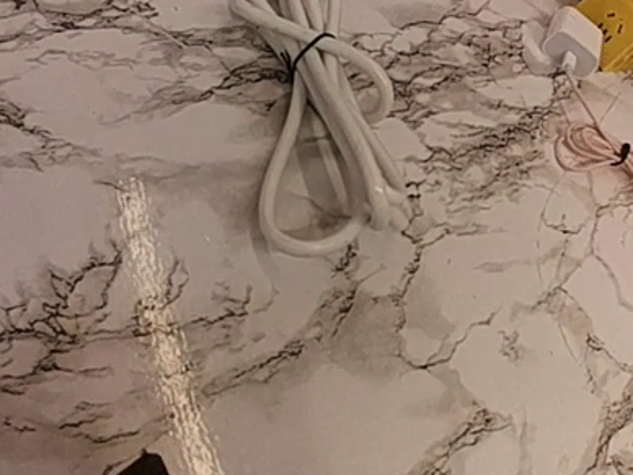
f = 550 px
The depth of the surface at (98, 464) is 0.181 m.
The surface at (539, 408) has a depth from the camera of 0.249 m.
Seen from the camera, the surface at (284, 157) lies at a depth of 0.241 m.
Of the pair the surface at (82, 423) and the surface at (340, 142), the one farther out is the surface at (340, 142).
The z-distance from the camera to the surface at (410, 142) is 0.286 m.
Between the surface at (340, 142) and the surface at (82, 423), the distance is 0.157 m.
